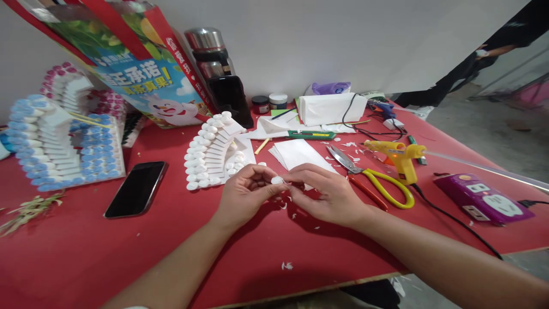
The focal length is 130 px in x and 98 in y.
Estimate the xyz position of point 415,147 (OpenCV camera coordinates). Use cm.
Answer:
(23.8, -1.7, 22.2)

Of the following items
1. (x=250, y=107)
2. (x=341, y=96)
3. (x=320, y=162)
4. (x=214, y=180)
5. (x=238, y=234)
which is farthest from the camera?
(x=250, y=107)

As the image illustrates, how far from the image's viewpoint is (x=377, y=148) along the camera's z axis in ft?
0.928

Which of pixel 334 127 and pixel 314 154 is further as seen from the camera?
pixel 334 127

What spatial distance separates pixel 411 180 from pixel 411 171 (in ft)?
0.072

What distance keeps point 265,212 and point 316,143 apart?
9.59 inches

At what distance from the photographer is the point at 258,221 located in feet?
0.769

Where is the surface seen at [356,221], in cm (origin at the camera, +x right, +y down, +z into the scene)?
(10.5, 11.1, 16.6)

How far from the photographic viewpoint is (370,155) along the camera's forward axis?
320 millimetres

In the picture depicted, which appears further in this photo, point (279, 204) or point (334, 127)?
point (334, 127)

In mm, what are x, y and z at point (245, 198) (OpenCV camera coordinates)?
(-38, 80, 183)

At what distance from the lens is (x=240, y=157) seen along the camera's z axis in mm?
306

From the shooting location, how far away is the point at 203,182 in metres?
0.269

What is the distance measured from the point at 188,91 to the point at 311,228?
44.8 centimetres

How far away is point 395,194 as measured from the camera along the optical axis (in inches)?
9.99

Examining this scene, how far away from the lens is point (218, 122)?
11.19 inches

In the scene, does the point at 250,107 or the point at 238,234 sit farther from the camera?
the point at 250,107

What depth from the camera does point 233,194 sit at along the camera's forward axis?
0.187 meters

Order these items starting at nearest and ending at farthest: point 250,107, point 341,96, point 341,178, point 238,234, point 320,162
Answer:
point 341,178 < point 238,234 < point 320,162 < point 341,96 < point 250,107

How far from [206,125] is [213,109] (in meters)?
0.136

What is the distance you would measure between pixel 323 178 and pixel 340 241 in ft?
0.495

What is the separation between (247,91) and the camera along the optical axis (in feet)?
1.406

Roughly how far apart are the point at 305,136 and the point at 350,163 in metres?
0.140
